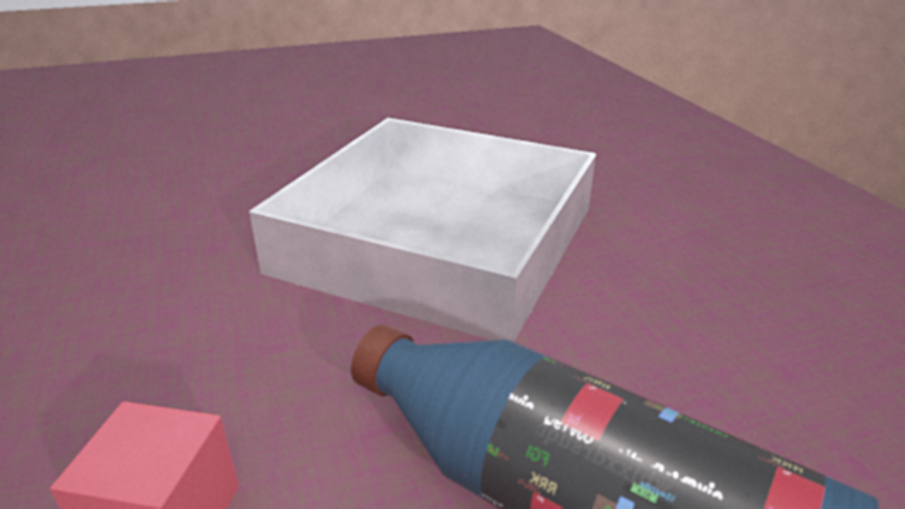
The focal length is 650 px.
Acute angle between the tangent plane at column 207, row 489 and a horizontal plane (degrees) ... 90°
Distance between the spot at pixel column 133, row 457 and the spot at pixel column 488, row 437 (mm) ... 129 millimeters
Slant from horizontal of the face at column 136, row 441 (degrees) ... 0°
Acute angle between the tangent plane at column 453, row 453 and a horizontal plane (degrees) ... 79°
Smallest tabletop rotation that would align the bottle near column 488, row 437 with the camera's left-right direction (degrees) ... 35°
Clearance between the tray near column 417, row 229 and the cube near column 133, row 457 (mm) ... 133 millimeters
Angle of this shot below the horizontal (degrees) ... 33°
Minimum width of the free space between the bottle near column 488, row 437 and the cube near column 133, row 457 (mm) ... 58 millimeters
